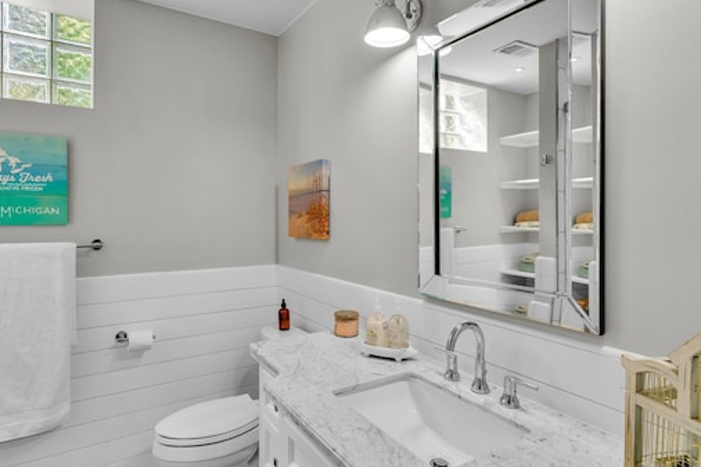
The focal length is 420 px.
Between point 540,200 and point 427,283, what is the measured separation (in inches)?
20.7

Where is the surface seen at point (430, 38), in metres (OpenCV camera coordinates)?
(0.29, -0.72, 1.56)

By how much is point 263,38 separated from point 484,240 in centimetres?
207

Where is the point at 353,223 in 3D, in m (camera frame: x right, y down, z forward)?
(0.02, -0.05, 2.01)

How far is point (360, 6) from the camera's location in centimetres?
194

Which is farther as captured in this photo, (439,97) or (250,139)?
(250,139)

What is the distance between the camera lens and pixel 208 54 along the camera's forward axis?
252 cm

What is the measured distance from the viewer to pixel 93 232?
2220 millimetres

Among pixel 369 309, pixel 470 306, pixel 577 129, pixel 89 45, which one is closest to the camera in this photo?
pixel 577 129

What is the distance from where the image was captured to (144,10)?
91.7 inches

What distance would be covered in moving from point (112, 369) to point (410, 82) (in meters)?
2.09

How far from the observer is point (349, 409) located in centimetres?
114

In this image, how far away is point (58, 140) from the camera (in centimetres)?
210

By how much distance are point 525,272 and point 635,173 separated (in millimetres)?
387

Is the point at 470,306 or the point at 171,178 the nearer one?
the point at 470,306

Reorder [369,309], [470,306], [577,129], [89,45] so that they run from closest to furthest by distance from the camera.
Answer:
[577,129]
[470,306]
[369,309]
[89,45]

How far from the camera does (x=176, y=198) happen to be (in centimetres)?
244

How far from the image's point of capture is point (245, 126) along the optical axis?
2.65 metres

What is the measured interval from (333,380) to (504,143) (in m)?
0.92

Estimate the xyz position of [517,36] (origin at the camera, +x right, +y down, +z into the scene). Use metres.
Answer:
(0.50, -0.59, 1.28)

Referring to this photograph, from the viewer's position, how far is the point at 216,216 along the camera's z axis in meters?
2.57

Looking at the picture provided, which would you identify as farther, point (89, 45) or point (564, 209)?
point (89, 45)

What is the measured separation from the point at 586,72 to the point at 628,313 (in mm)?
611
